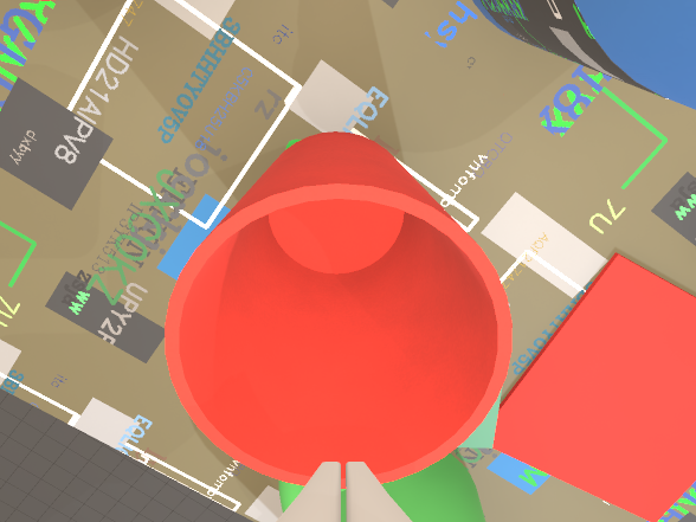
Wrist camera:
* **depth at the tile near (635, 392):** 26.6 cm
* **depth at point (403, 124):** 22.8 cm
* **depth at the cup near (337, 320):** 21.8 cm
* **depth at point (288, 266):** 23.4 cm
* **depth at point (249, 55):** 21.9 cm
